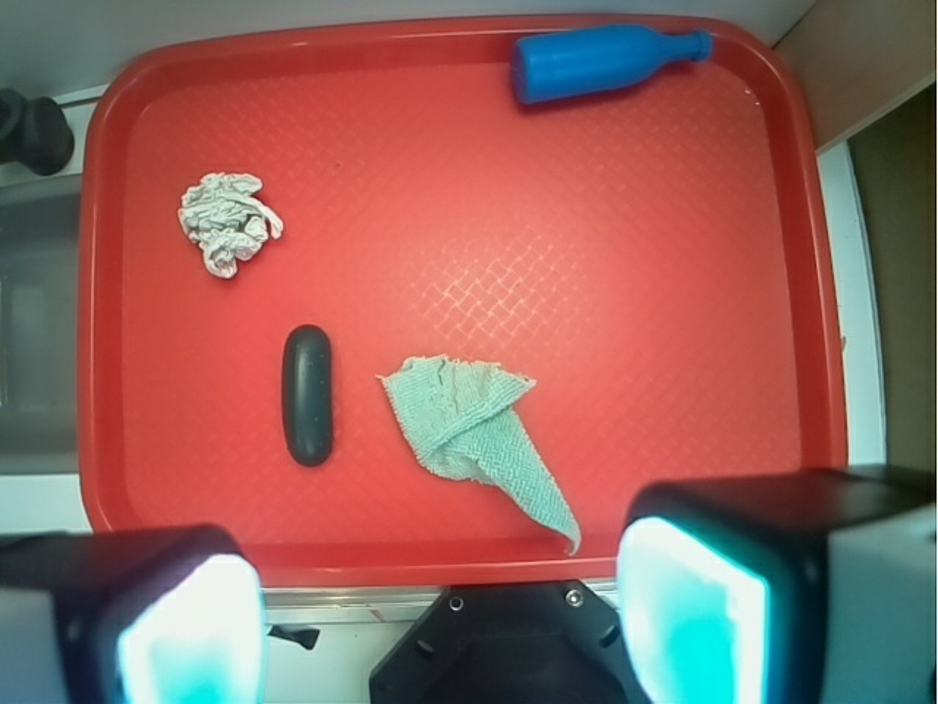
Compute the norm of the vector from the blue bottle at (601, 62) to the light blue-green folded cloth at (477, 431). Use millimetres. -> A string stretched from the blue bottle at (601, 62) to the light blue-green folded cloth at (477, 431) would measure 228 millimetres.
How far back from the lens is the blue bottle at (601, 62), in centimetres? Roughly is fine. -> Seen from the camera, the blue bottle at (601, 62) lies at a depth of 27 centimetres.
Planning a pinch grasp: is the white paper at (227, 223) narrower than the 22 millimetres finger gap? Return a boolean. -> False
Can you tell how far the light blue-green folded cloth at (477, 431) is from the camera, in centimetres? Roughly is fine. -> From the lens, the light blue-green folded cloth at (477, 431) is about 27 centimetres away.
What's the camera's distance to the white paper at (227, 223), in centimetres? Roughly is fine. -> The white paper at (227, 223) sits 28 centimetres from the camera.
